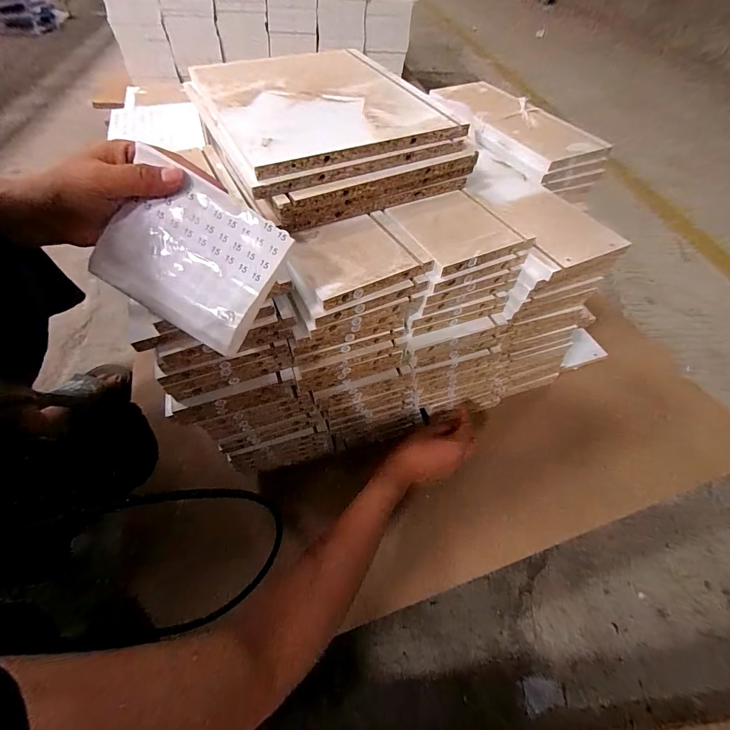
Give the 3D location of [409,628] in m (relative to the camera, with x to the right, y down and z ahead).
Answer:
(0.063, 0.374, 0.498)

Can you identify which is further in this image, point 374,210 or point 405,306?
point 374,210

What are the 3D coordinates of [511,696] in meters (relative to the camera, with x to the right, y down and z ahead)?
(0.186, 0.420, 0.444)

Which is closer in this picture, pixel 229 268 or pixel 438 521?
pixel 229 268

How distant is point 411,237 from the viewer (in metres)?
0.356

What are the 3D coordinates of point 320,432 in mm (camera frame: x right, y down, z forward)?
(-55, 85, 437)

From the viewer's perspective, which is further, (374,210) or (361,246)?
(374,210)

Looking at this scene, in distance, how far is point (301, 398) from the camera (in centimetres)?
39.2

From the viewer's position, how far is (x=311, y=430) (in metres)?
0.432

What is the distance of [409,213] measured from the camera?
1.261 feet

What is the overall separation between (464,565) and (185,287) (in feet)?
1.429

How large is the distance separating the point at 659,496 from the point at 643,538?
0.474 feet

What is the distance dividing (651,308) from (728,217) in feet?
2.735

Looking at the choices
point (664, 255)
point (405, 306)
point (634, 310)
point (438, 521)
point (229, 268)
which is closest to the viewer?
point (229, 268)

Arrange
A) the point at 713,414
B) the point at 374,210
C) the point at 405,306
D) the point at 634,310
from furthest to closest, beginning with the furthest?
the point at 634,310, the point at 713,414, the point at 374,210, the point at 405,306

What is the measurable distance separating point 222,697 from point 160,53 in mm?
1851

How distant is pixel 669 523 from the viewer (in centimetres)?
58.1

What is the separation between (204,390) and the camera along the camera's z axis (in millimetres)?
337

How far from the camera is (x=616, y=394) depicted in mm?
587

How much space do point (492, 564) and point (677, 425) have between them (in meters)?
0.389

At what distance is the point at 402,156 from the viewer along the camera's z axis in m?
0.365

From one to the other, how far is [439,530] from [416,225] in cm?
38.1

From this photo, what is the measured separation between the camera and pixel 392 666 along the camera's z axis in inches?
18.31
